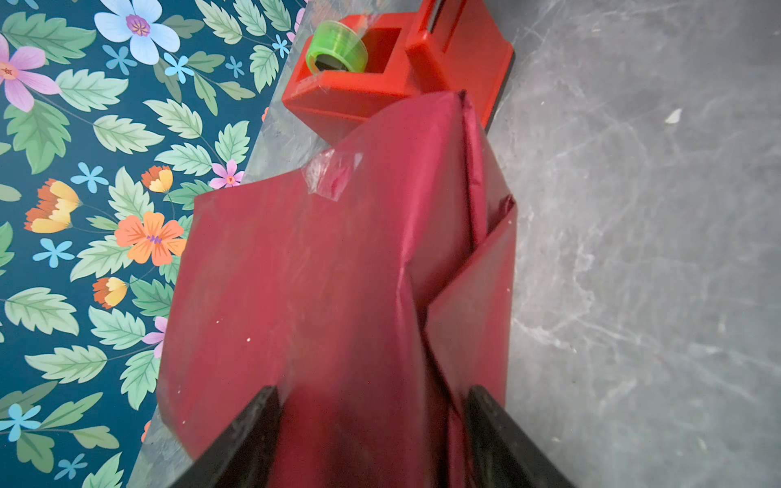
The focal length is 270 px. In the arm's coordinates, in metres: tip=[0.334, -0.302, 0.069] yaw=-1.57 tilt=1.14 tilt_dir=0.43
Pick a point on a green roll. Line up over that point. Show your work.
Green roll: pixel (337, 49)
Going straight down, the gripper lands at: (373, 404)
Gap right in the image ≈ -0.008 m
Gap up in the image ≈ 0.184 m
Image right, in the arm's axes = (cos(yaw), sin(yaw)) = (cos(-1.57), sin(-1.57)) = (0.001, -1.000)
Image up, in the arm's axes = (-sin(yaw), cos(yaw)) = (1.000, 0.001)
Move = gap right * image right + gap up * image up = -0.008 * (0.001, -1.000) + 0.184 * (1.000, 0.001) = (0.184, 0.008) m
Goal = tip + move = (0.334, -0.302) + (0.184, 0.008) = (0.518, -0.294) m
Length of the move = sqrt(0.184^2 + 0.008^2) = 0.184 m
Lined up before moving (within 0.02 m)? 0.184 >= 0.02, so no
